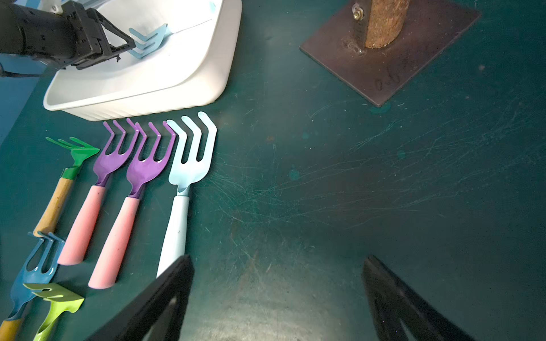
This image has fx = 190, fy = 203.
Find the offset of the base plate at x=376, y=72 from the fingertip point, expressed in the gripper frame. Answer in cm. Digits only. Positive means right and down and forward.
(12.3, -7.6, 18.9)
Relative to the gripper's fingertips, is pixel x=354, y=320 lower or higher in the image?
lower
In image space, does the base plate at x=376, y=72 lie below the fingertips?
no
